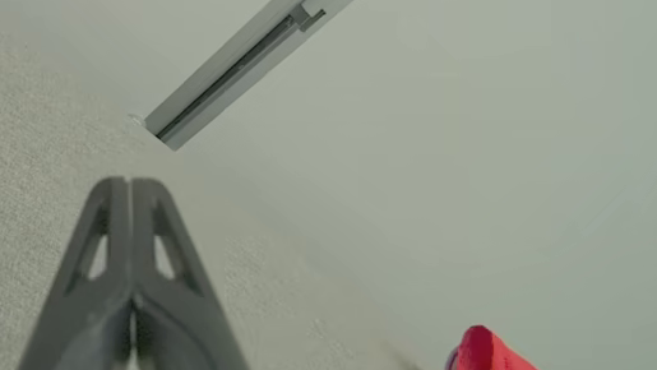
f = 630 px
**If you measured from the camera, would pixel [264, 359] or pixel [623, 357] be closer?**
Pixel [264, 359]

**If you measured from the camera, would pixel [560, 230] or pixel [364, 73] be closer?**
Pixel [364, 73]

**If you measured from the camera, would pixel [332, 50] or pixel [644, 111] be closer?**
Pixel [332, 50]

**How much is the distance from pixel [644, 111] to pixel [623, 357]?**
About 0.460 m

